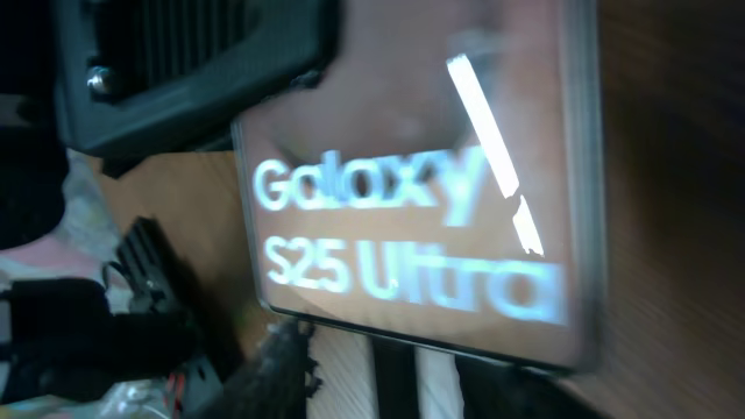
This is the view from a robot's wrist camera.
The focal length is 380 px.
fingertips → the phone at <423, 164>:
5.3 centimetres
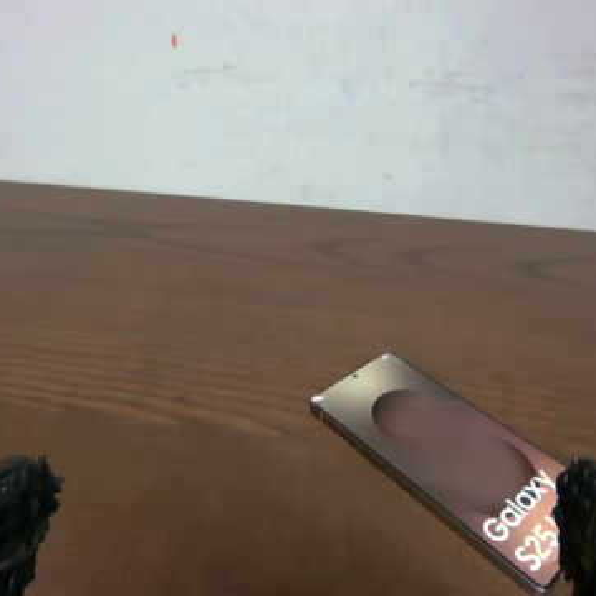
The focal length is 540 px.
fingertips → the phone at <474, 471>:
22.9 centimetres
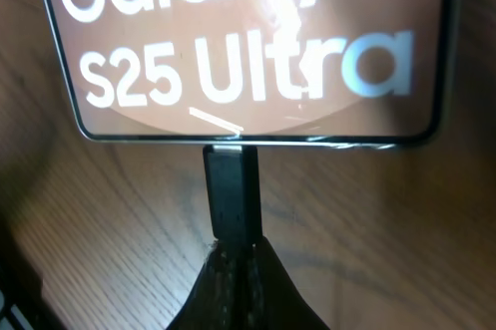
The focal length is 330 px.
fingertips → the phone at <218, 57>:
6.1 centimetres
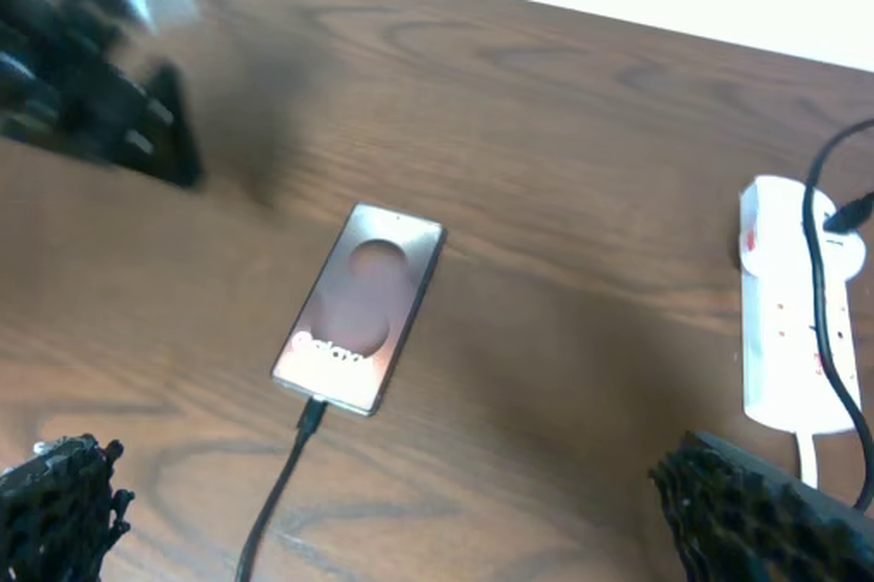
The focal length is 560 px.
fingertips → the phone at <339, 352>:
30.7 centimetres
